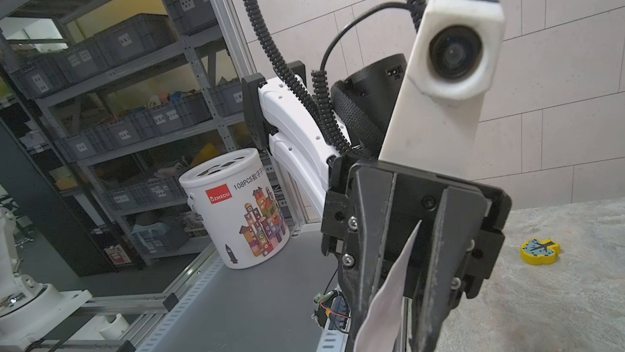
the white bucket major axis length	27 centimeters
